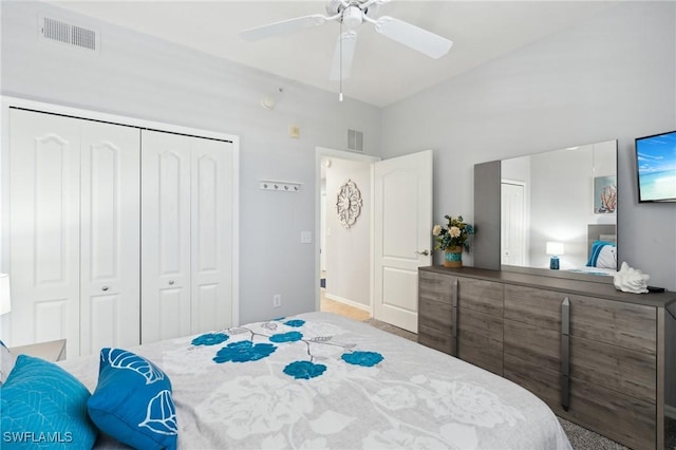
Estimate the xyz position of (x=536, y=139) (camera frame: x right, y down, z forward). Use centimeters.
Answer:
(174, -75, 284)

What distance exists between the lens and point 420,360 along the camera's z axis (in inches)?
59.6

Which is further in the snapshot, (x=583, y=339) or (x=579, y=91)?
(x=579, y=91)

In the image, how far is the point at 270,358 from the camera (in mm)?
1543

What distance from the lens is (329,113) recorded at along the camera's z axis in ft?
12.6

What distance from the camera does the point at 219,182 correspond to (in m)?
3.04

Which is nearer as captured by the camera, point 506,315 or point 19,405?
point 19,405

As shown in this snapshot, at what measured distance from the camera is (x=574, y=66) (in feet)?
8.45

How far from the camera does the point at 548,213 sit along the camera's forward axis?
8.79 feet

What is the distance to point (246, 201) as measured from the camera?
10.6ft

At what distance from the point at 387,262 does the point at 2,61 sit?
3790 millimetres

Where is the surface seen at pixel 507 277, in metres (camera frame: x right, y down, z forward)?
(1.37, 0.42, 2.62)

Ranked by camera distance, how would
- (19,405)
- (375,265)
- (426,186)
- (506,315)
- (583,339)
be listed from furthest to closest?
(375,265) > (426,186) > (506,315) > (583,339) > (19,405)

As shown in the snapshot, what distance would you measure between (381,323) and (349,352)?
2.60 metres

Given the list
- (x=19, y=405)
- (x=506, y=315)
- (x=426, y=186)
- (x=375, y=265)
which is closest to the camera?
(x=19, y=405)

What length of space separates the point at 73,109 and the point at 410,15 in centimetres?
260

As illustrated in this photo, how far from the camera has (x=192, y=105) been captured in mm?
2951

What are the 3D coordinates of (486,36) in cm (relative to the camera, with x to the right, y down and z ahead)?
(124, -158, 271)

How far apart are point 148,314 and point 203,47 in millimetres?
2378

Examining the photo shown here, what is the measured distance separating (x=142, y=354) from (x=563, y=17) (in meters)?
3.61

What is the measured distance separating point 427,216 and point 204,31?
8.94 ft

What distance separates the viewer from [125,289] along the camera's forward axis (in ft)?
8.48
